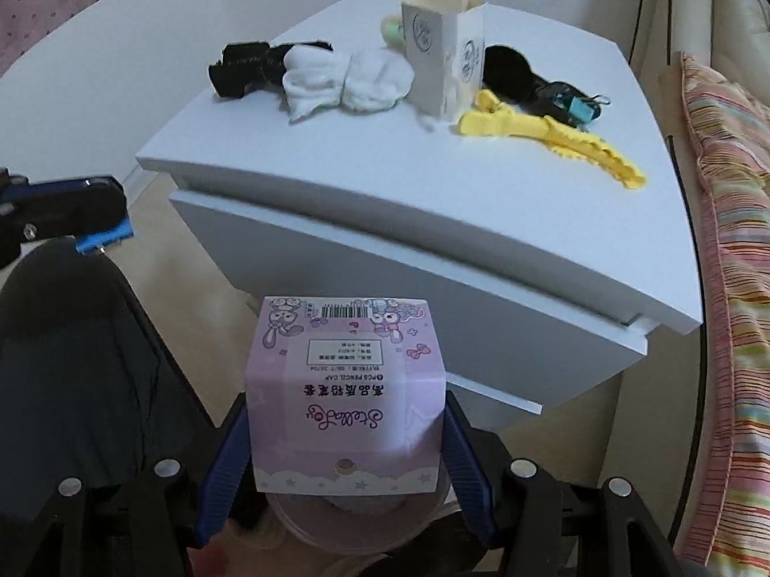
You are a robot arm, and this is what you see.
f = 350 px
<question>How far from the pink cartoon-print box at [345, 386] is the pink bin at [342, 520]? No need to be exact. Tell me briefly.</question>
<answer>It's about 17 in.</answer>
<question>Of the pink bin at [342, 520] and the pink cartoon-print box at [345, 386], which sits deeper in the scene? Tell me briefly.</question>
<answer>That's the pink bin.</answer>
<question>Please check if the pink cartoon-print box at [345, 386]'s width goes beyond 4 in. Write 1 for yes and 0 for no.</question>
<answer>0</answer>
